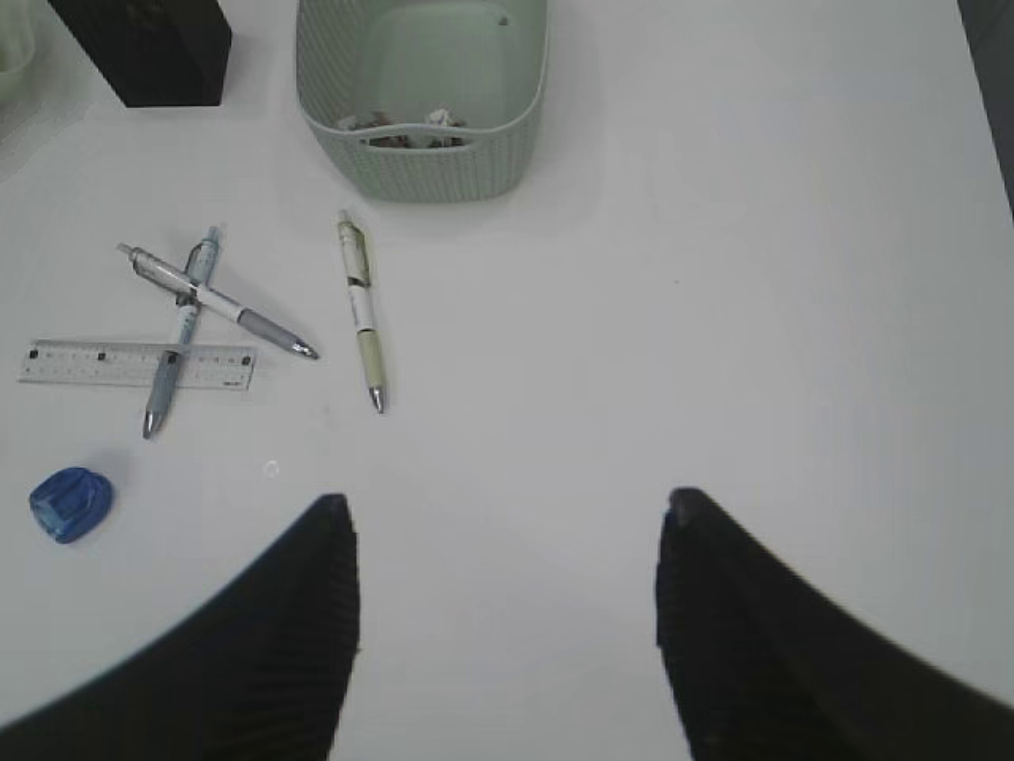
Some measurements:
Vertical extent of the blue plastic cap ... 0.7 inches
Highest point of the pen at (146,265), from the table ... 1.0 inches
